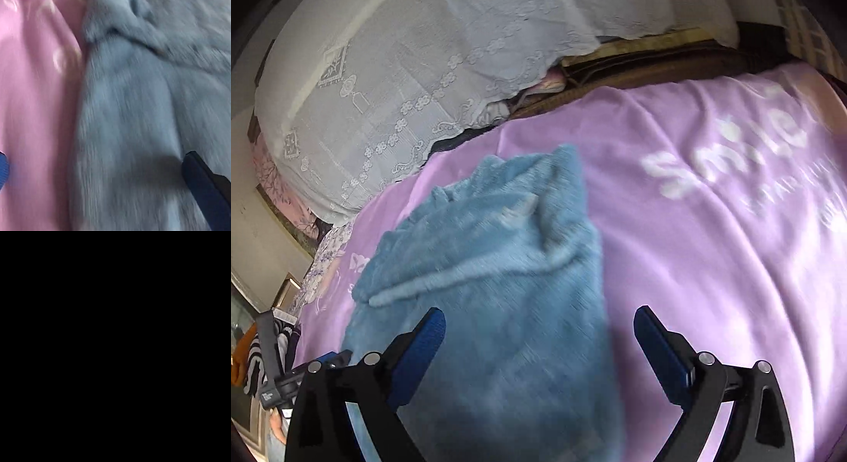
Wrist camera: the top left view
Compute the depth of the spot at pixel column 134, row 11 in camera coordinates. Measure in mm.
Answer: Roughly 171 millimeters from the viewpoint.
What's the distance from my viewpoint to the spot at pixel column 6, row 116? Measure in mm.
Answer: Looks like 118 millimeters.
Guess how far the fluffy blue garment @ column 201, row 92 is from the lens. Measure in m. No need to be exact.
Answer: Close to 0.15 meters.
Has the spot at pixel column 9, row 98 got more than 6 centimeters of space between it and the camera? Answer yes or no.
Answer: yes
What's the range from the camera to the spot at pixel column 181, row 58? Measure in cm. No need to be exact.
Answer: Somewhere near 16 centimeters.
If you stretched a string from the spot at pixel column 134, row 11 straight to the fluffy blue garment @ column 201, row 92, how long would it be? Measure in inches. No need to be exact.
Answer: Best guess: 4 inches.
